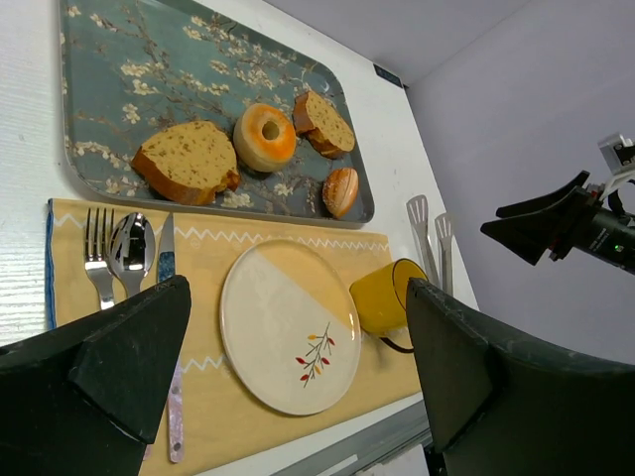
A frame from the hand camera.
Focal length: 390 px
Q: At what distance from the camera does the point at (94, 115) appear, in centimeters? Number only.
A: 38.7
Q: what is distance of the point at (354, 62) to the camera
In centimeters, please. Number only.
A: 81.8
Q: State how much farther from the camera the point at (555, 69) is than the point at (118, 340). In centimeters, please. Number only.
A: 67.7
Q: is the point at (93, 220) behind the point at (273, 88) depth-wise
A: no
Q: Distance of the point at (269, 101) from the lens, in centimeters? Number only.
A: 57.3
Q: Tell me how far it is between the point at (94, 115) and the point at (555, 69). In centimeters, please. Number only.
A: 83.4
